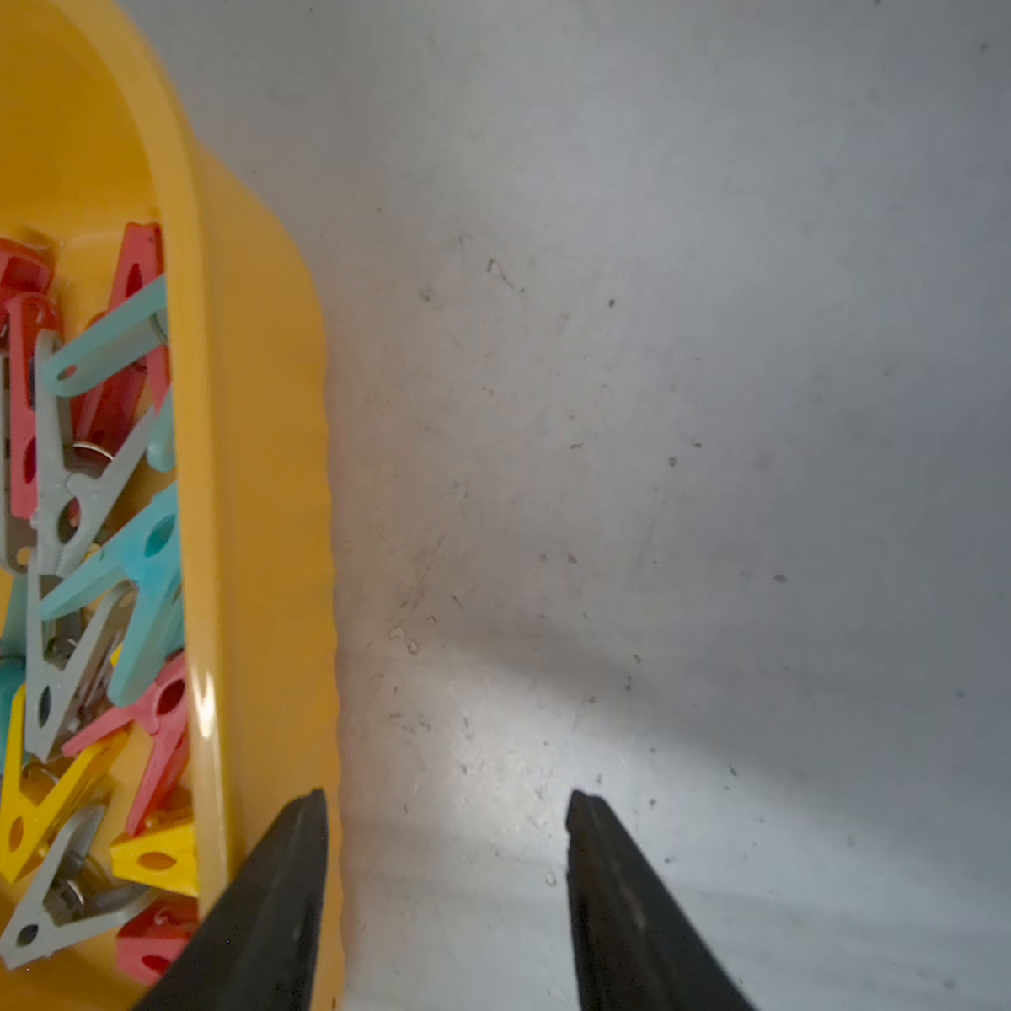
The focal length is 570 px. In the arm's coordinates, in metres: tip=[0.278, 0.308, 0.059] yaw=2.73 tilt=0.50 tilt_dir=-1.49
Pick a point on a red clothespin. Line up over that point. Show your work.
Red clothespin: at (8, 268)
Going straight down, the gripper lands at: (499, 724)
Error right in the image ≈ -0.136 m
Error up in the image ≈ 0.109 m
Image right, in the arm's axes = (cos(yaw), sin(yaw)) = (cos(2.73), sin(2.73)) = (-0.916, 0.400)
Image up, in the arm's axes = (-sin(yaw), cos(yaw)) = (-0.400, -0.916)
Move = error right * image right + error up * image up = -0.136 * (-0.916, 0.400) + 0.109 * (-0.400, -0.916) = (0.081, -0.154) m
Target = tip + move = (0.278, 0.308) + (0.081, -0.154) = (0.359, 0.154) m
Length of the move = sqrt(0.081^2 + (-0.154)^2) = 0.174 m
Lined up before the move (within 0.02 m)? 0.174 >= 0.02, so no
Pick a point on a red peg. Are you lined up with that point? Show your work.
Red peg: at (155, 935)
Going straight down, the gripper lands at: (499, 724)
Error right in the image ≈ -0.095 m
Error up in the image ≈ -0.063 m
Image right, in the arm's axes = (cos(yaw), sin(yaw)) = (cos(2.73), sin(2.73)) = (-0.916, 0.400)
Image up, in the arm's axes = (-sin(yaw), cos(yaw)) = (-0.400, -0.916)
Move = error right * image right + error up * image up = -0.095 * (-0.916, 0.400) + (-0.063) * (-0.400, -0.916) = (0.112, 0.020) m
Target = tip + move = (0.278, 0.308) + (0.112, 0.020) = (0.390, 0.328) m
Length of the move = sqrt(0.112^2 + 0.020^2) = 0.114 m
Lined up (within 0.02 m)? 0.114 >= 0.02, so no
